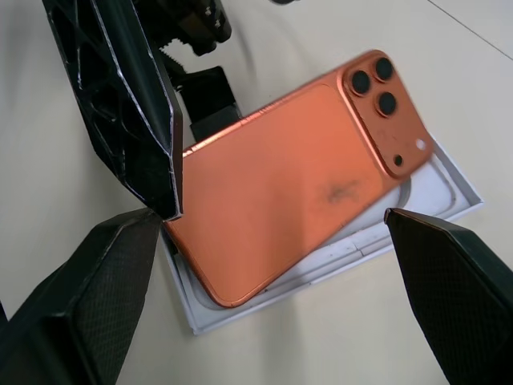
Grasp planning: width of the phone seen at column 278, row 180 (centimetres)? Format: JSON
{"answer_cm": 7.2}

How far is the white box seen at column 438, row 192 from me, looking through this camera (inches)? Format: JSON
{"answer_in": 7.9}

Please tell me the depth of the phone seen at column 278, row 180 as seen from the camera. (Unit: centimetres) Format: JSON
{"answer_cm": 15.6}

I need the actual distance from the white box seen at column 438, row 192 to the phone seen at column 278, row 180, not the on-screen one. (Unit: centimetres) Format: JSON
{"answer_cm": 11.6}

